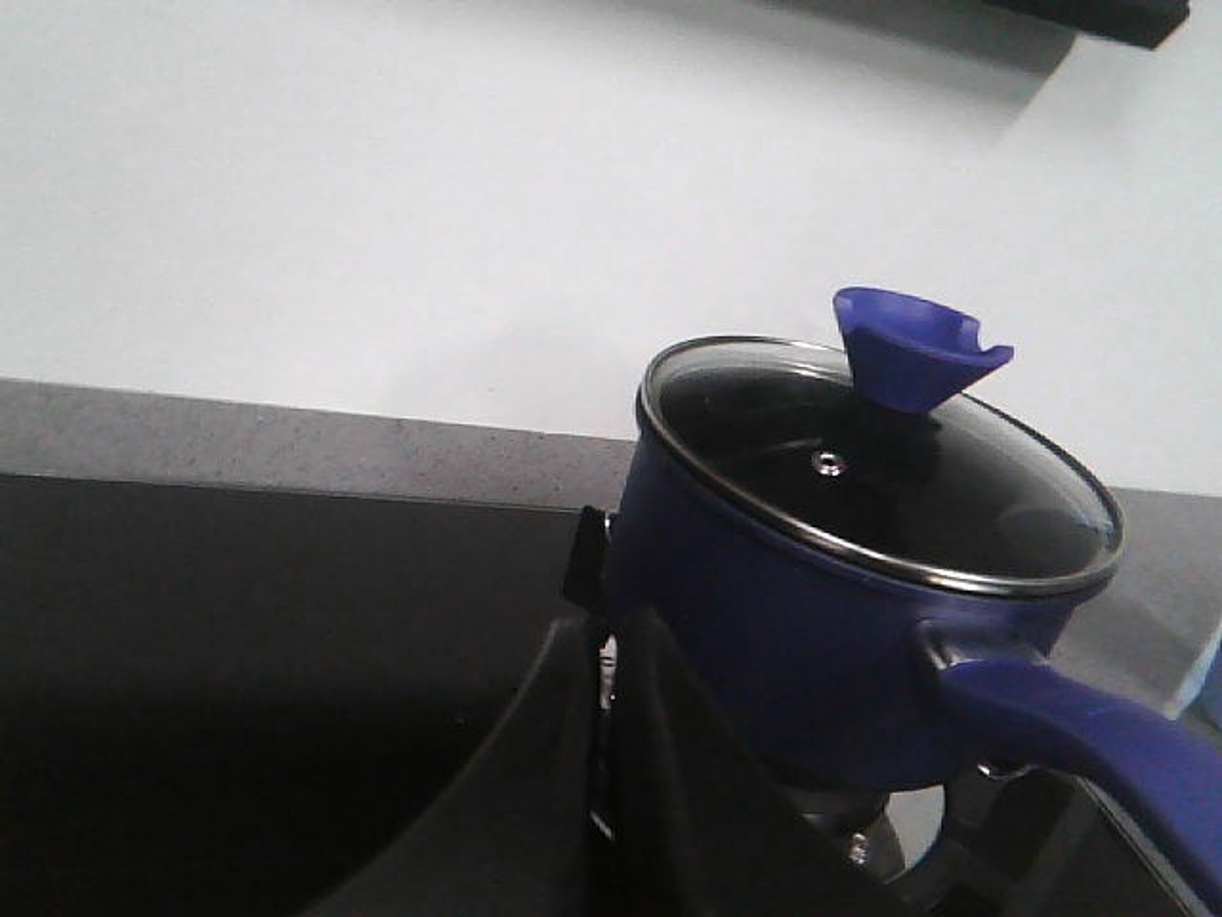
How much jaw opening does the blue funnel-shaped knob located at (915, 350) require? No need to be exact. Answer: 5 cm
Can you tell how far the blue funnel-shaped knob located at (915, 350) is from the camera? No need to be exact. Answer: 29 cm
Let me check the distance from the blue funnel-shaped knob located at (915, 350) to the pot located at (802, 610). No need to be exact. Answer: 9 cm
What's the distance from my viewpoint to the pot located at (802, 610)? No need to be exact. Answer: 27 cm
